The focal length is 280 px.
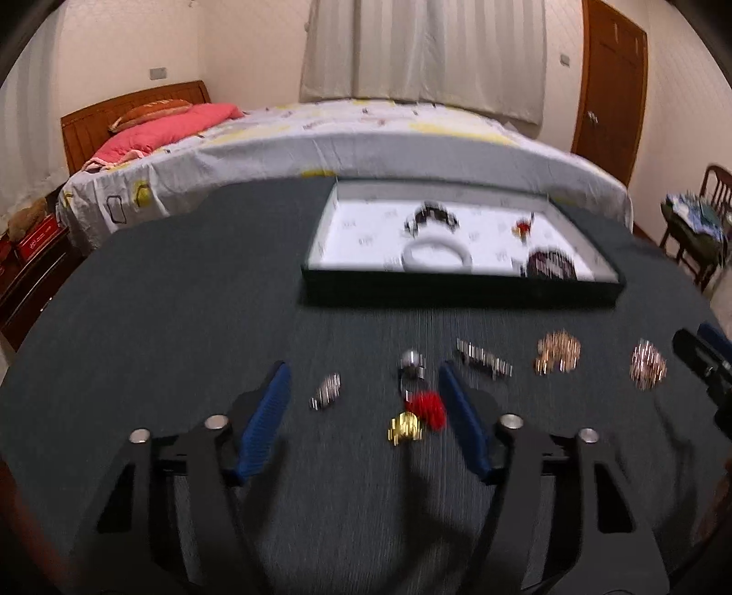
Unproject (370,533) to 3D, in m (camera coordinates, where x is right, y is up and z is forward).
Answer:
(0.002, -0.119, 0.104)

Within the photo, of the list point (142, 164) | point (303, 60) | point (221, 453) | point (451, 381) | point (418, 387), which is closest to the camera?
point (221, 453)

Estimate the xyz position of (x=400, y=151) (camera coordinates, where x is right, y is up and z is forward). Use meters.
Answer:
(0.070, 0.299, 0.526)

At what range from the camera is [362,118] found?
0.746m

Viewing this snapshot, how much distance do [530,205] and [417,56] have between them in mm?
1662

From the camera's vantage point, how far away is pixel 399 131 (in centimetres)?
51.8

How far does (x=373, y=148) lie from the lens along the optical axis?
529mm

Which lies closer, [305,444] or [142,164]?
[305,444]

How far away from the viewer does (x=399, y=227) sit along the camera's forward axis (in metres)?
0.321

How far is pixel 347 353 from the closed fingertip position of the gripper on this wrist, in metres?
0.062

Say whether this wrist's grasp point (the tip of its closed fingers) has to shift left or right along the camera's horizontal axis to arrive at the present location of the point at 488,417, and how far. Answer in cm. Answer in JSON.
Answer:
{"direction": "right", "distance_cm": 3.9}

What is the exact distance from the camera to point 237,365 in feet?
0.594

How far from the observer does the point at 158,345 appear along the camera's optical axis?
189mm

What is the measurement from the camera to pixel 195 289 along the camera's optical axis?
24.3 centimetres

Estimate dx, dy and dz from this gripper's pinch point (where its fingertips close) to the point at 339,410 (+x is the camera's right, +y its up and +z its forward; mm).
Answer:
(-16, -34, 29)

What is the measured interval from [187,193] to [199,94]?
1720mm

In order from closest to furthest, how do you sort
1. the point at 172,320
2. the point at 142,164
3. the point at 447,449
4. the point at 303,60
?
the point at 447,449
the point at 172,320
the point at 142,164
the point at 303,60

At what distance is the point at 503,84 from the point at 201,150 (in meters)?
1.846

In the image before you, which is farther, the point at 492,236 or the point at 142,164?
the point at 142,164

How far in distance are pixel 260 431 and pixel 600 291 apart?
300 mm

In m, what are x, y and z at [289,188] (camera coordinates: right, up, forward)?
(-0.134, 0.190, 0.458)

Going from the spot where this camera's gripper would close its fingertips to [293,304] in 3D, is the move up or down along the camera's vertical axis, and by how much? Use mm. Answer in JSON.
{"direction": "up", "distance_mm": 28}

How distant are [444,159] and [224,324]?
0.518 m

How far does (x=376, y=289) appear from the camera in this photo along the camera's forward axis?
0.217 metres

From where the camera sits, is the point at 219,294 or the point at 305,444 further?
the point at 219,294

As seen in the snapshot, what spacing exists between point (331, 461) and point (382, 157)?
0.552 metres

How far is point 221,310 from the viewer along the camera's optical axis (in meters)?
0.222
